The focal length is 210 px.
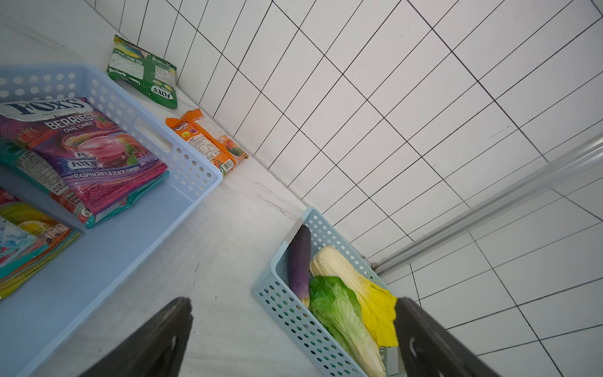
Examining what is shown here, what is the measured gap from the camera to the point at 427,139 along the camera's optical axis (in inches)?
19.16

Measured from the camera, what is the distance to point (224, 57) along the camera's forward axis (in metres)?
0.541

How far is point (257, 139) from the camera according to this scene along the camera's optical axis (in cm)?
61.6

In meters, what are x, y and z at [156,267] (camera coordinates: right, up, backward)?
(-0.187, -0.100, -0.290)

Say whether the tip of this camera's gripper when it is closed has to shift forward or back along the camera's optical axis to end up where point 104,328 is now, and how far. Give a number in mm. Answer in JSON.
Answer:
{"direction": "forward", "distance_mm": 131}

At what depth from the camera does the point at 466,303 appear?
432mm

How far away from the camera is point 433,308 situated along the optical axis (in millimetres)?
482

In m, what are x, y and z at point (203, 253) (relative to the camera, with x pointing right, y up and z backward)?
(-0.144, -0.098, -0.343)

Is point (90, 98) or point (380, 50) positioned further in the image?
point (380, 50)

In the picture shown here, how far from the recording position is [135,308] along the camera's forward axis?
0.250 metres

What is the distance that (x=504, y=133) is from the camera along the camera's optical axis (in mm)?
439

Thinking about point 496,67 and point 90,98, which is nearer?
point 90,98

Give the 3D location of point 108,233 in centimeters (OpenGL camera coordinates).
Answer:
(-24.2, -5.5, -27.6)

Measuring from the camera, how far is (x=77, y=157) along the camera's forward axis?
0.826 feet

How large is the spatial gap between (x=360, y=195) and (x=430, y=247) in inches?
9.00

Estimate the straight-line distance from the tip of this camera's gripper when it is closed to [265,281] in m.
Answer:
0.243

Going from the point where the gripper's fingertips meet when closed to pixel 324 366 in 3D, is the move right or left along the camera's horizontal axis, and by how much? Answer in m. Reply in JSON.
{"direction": "right", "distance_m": 0.050}

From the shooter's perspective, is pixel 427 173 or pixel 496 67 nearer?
pixel 496 67

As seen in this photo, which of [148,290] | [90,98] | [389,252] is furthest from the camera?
[389,252]

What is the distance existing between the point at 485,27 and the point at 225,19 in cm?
53.4

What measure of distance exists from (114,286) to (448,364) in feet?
0.786

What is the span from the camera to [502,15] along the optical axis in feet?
1.208

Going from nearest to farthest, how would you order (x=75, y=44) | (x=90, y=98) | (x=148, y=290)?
(x=148, y=290), (x=90, y=98), (x=75, y=44)

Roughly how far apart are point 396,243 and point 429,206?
0.469ft

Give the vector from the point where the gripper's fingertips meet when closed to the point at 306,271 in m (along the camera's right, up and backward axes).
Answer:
(0.025, -0.089, -0.288)

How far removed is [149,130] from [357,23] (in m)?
0.438

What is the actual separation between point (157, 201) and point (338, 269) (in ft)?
1.138
